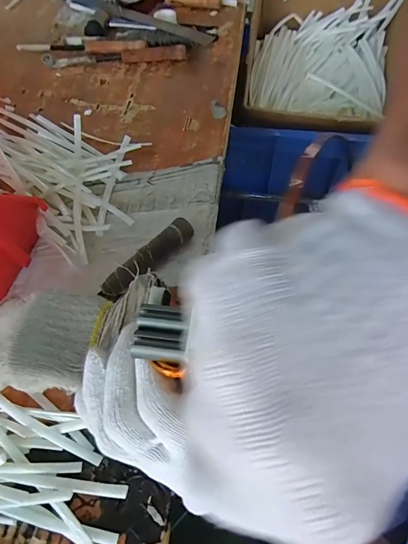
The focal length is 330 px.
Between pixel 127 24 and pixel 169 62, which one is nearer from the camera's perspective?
pixel 169 62

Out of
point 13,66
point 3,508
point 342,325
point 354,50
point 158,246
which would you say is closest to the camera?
point 342,325

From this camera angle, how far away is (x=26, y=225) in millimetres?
408

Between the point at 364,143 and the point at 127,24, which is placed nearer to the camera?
the point at 364,143

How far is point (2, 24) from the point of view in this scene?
2.526ft

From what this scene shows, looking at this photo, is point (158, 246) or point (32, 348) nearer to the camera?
point (32, 348)

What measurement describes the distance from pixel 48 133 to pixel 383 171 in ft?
1.863

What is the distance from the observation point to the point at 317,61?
2.725ft

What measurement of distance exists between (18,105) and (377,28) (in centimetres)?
85.8

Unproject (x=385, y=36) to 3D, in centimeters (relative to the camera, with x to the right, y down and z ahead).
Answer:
(43.9, -56.9, 80.6)

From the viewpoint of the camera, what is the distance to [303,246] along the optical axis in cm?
10.7

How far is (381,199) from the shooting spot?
109 mm

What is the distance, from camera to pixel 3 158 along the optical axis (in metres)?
0.497

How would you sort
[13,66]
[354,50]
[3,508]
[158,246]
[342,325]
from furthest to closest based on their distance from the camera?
[354,50]
[13,66]
[158,246]
[3,508]
[342,325]

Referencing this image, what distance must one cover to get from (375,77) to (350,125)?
0.233 meters

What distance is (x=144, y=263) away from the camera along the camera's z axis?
0.394 meters

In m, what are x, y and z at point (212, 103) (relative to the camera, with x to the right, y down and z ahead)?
(0.014, -0.292, 0.577)

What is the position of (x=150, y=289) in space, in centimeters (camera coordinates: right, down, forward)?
(-4.2, 1.4, 25.8)

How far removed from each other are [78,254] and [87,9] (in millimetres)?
690

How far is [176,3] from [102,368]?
0.877 meters

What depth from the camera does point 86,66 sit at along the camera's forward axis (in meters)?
0.658

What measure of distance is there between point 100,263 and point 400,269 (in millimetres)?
377

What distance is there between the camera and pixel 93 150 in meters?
0.523
